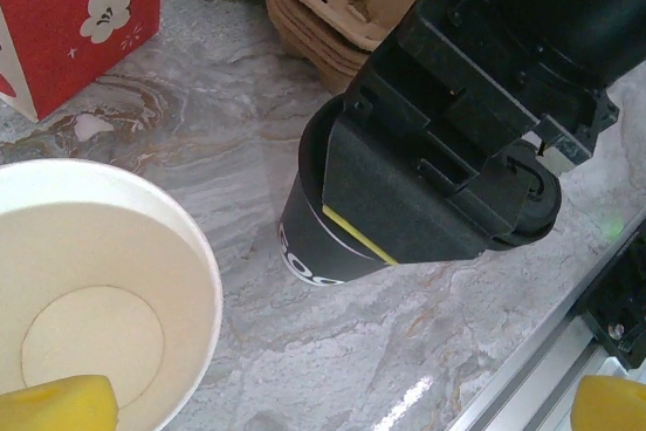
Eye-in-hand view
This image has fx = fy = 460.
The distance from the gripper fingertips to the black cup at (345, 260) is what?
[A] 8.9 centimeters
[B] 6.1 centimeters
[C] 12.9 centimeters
[C] 12.9 centimeters
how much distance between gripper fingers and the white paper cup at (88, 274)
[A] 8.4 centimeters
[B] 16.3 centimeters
[B] 16.3 centimeters
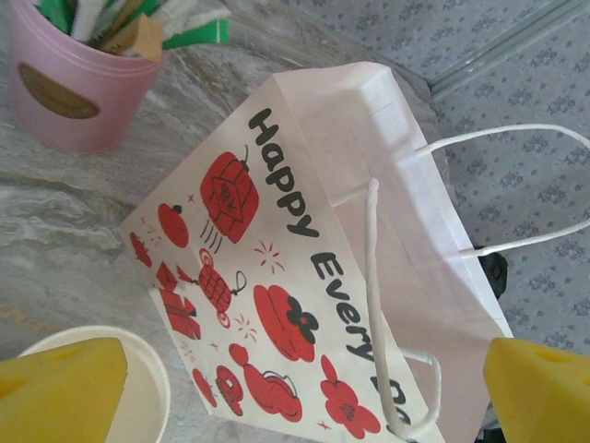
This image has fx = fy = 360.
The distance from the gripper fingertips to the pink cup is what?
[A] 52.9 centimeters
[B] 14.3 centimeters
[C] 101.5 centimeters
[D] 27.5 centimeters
[D] 27.5 centimeters
